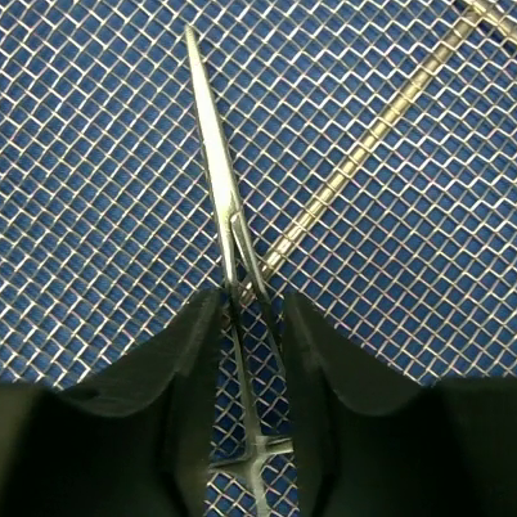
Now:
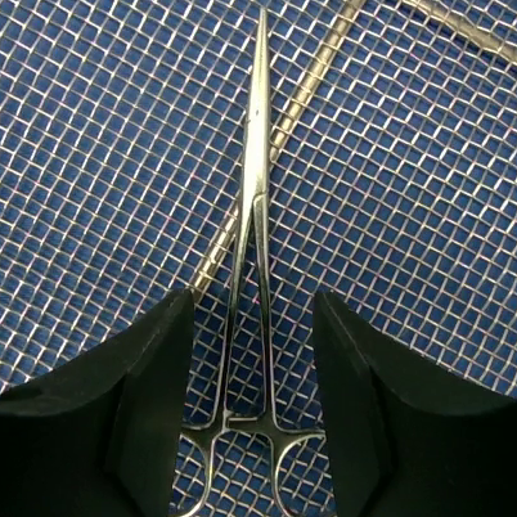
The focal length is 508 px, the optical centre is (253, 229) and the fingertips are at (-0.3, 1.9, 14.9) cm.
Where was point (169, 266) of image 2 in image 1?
[201, 265]
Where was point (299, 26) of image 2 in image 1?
[399, 45]
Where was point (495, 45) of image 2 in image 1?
out of view
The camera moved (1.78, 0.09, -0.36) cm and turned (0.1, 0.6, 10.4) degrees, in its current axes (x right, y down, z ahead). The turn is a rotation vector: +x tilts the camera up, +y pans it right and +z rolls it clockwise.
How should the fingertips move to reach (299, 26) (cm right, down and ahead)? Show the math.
In image 1: (399, 45)
Lens distortion: small
Corrected for the turn = (399, 45) rotated by (-0.1, -0.6, -10.4) degrees = (358, 24)
Parallax in x = 358 - 299 = 59 px
Pixels from centre = 358 - 253 = 105 px
Depth = (focal length · move right - pixels from centre · move ahead) / parallax = (508 · 1.78 - 105 · (-0.36)) / 59 = (904.24 - (-37.8)) / 59 = 942.04 / 59 = 16.0 cm
Right of the camera = (x - centre x) · depth / focal length = (299 - 253) · 16.0 / 508 = 1.4 cm
Down from the camera = (y - centre y) · depth / focal length = (26 - 229) · 16.0 / 508 = -6.4 cm
Offset = (right, down, depth) - fingertips = (1.4, -6.4, 16.0) - (-0.3, 1.9, 14.9) = (1.7, -8.3, 1.1) cm
Between the fingers? no
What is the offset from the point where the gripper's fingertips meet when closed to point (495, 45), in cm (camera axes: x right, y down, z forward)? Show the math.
In image 1: out of view, so can't triangulate
Depth ≈ 16.0 cm
Right of the camera = (x - centre x) · depth / focal length = (495 - 253) · 16.0 / 508 = 7.6 cm
Down from the camera = (y - centre y) · depth / focal length = (45 - 229) · 16.0 / 508 = -5.8 cm
Offset = (right, down, depth) - fingertips = (7.6, -5.8, 16.0) - (-0.3, 1.9, 14.9) = (7.9, -7.7, 1.1) cm
Between the fingers? no
